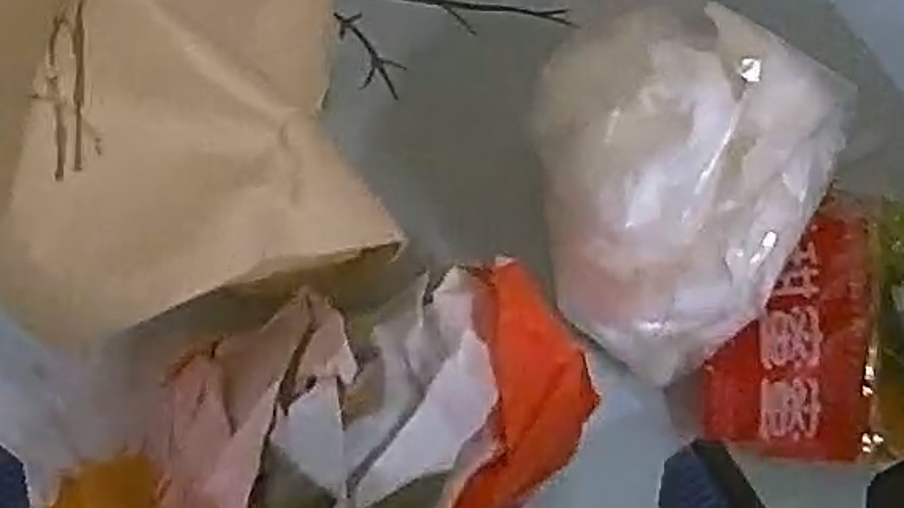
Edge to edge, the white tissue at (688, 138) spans 4.1 cm.
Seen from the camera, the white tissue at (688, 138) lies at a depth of 11.5 cm.
